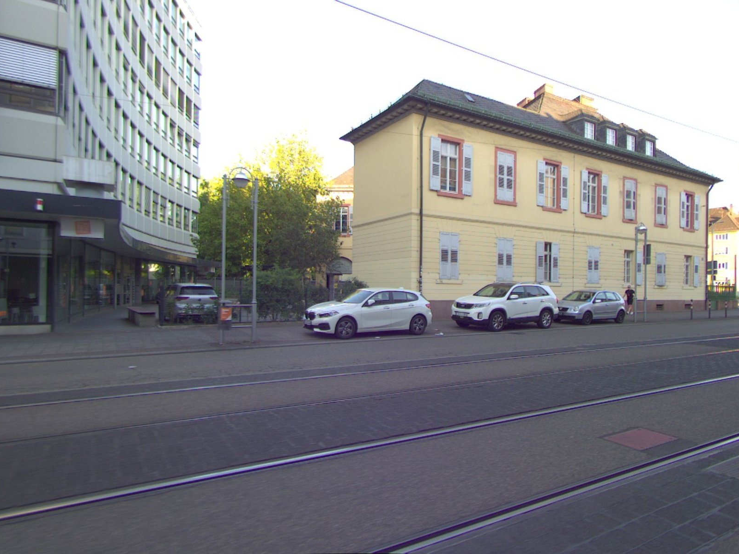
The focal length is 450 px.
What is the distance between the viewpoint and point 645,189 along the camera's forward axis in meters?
28.9

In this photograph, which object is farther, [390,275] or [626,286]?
[626,286]

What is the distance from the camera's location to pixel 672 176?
30607mm

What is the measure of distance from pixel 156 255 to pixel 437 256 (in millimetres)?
22456

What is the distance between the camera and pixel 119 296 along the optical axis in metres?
28.4

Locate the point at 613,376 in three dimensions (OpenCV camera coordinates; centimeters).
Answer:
(378, 147, 708)

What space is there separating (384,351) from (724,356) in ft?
22.8

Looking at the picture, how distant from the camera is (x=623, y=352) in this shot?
31.9 ft

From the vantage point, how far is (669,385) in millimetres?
6523

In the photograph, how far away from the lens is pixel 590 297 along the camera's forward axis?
1980 centimetres

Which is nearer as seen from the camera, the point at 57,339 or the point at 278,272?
the point at 57,339

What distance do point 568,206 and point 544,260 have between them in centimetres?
334

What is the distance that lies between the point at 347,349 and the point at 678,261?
2955cm

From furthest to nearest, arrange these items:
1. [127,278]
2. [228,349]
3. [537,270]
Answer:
[127,278] → [537,270] → [228,349]

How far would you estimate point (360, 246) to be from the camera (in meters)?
23.1

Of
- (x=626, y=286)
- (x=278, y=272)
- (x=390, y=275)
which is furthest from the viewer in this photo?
(x=626, y=286)

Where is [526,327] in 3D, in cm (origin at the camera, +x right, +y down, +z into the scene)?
(582, 180, 1693)

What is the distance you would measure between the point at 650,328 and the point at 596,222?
10976mm

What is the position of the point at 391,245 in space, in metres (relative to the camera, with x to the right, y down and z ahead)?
(1.01, -1.38, 20.59)

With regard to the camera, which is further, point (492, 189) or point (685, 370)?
point (492, 189)

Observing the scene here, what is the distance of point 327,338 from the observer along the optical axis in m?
12.8

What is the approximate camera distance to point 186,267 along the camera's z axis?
43880mm

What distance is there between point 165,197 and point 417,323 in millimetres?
29134
